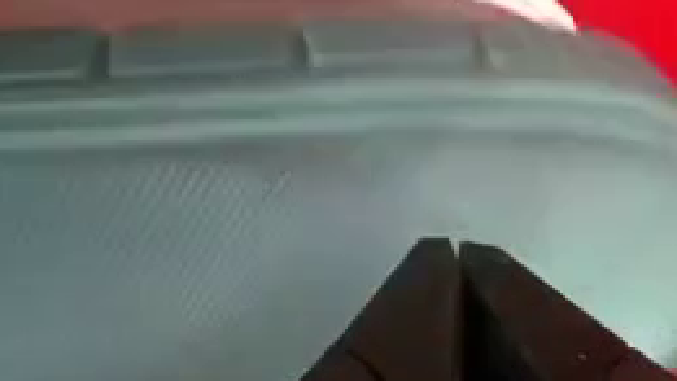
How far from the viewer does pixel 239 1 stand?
147 millimetres

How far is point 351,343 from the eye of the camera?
2.96 inches

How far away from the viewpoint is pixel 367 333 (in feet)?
0.254

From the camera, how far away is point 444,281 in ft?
0.298
